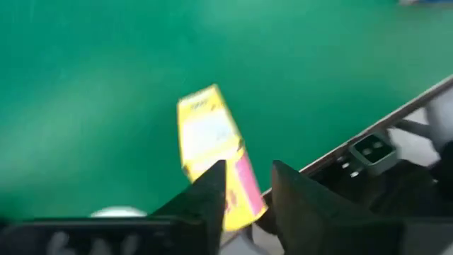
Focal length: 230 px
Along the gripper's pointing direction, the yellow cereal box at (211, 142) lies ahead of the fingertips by 2.4 inches.
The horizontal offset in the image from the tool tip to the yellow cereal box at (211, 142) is 0.9 inches left.
